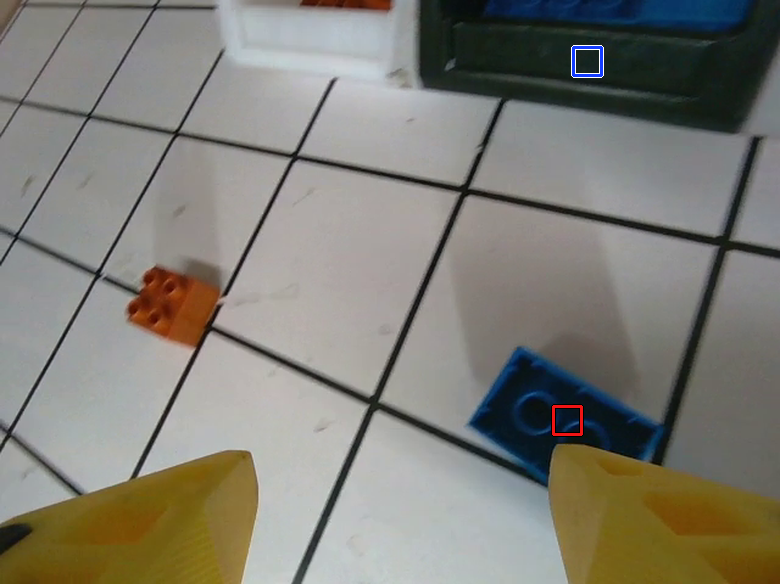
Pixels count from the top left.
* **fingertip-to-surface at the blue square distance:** 15.4cm.
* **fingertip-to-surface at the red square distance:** 7.7cm.
